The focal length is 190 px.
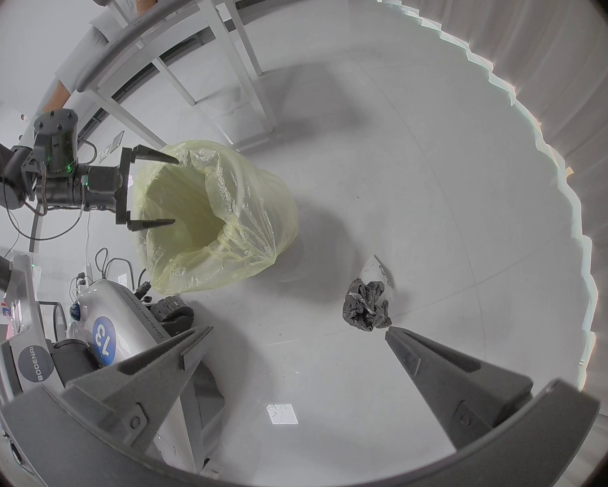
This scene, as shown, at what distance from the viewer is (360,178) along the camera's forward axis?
45.7 centimetres

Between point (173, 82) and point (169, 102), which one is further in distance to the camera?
point (169, 102)

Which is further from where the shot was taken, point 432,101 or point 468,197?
point 432,101

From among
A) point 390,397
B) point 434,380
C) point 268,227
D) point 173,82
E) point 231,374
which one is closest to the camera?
point 434,380

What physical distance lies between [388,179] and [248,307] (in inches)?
19.12

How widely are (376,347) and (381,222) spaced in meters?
0.29

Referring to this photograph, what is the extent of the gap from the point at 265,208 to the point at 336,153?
342mm

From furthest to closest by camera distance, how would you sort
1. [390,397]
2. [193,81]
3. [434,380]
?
[193,81] > [390,397] > [434,380]

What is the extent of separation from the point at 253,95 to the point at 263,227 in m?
0.40

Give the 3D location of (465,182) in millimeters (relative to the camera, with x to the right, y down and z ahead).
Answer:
(447, -164, 404)

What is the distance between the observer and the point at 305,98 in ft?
1.75

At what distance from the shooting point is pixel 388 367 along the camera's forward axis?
14.64 inches

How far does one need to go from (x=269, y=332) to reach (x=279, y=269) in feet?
0.52

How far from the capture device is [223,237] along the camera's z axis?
225mm

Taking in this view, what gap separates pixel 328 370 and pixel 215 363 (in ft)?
1.01

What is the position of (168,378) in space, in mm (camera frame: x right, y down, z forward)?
(-48, 49, 48)

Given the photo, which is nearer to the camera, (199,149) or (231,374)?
(199,149)

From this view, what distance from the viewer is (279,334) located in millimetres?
427

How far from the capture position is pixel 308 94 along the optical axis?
53.7cm

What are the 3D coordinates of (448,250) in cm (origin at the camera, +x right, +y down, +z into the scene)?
(35.1, 1.8, 39.0)

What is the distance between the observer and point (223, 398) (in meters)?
0.38

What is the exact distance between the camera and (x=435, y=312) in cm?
37.3

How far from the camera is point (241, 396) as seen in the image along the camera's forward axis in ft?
1.35
